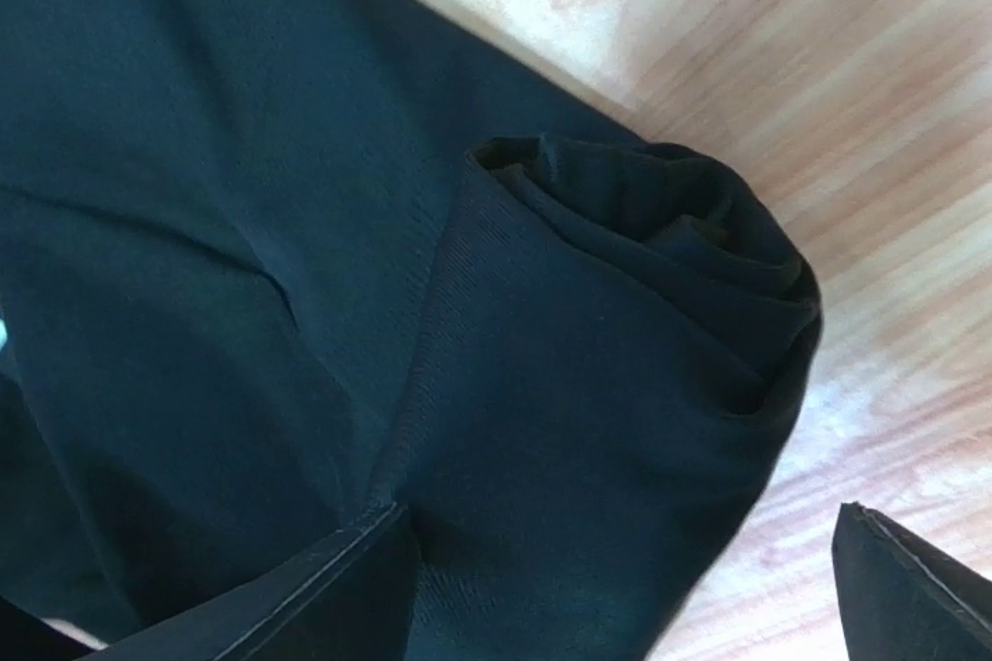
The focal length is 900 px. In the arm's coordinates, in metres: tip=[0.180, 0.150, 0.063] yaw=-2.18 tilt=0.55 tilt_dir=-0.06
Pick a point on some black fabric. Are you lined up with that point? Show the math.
Black fabric: at (362, 284)
Spot straight below the gripper: (642, 503)
Offset right in the image: about -0.074 m
Offset up in the image: about 0.025 m
Image right, in the arm's axes = (cos(yaw), sin(yaw)) = (cos(-2.18), sin(-2.18)) = (-0.572, -0.820)
Image up, in the arm's axes = (-sin(yaw), cos(yaw)) = (0.820, -0.572)
Move = offset right * image right + offset up * image up = -0.074 * (-0.572, -0.820) + 0.025 * (0.820, -0.572) = (0.063, 0.046) m
Target = tip + move = (0.180, 0.150) + (0.063, 0.046) = (0.243, 0.196) m
Length of the move = sqrt(0.063^2 + 0.046^2) = 0.078 m
Lined up (within 0.02 m)? 0.078 >= 0.02, so no
